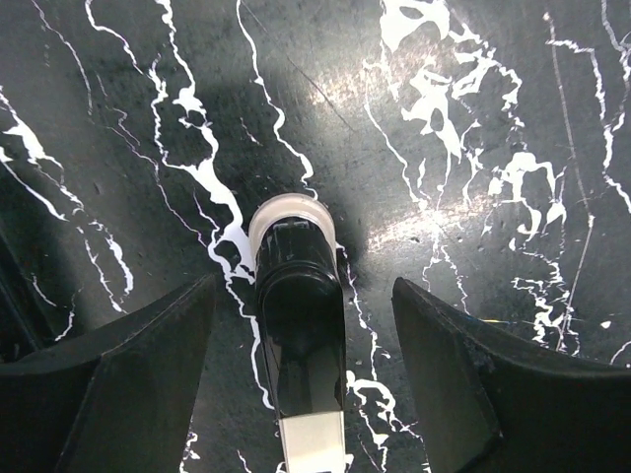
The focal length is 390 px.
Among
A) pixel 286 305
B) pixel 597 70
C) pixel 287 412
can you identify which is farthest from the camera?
pixel 597 70

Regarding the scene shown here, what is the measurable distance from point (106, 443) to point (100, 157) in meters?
0.13

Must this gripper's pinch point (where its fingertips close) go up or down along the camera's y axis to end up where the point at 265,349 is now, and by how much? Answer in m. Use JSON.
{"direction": "down", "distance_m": 0.018}

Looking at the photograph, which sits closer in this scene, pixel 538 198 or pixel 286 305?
pixel 286 305

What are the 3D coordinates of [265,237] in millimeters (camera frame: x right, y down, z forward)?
(-16, -1, 150)

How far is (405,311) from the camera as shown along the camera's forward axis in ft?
0.42

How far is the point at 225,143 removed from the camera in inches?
6.25

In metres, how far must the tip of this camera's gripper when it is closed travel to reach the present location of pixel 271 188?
0.04

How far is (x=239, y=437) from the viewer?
0.20m

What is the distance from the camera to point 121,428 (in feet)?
0.21

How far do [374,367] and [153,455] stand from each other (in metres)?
0.14

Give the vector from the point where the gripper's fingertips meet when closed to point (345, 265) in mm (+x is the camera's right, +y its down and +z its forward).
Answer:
(19, -6, 30)

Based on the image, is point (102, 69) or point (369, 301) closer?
point (102, 69)

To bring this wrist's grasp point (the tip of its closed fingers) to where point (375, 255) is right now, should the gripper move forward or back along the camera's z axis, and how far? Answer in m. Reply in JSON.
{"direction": "forward", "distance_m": 0.030}

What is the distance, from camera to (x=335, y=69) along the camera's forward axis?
15.4 centimetres

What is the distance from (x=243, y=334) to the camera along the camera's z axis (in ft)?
0.61

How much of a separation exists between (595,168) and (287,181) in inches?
5.58

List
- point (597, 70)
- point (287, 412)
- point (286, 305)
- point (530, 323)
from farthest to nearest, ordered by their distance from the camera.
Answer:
point (530, 323)
point (597, 70)
point (287, 412)
point (286, 305)

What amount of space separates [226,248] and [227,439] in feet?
0.35

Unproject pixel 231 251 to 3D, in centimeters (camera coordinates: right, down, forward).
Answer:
(-3.4, 0.5, 17.3)

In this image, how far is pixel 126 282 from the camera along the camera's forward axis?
173mm

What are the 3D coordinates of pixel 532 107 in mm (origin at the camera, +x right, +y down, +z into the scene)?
(97, -57, 165)

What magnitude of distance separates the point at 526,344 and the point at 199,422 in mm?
169

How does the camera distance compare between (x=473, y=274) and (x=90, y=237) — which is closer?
(x=90, y=237)

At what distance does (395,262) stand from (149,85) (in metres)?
0.13

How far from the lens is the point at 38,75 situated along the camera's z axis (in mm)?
145

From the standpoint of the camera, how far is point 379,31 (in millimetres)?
151
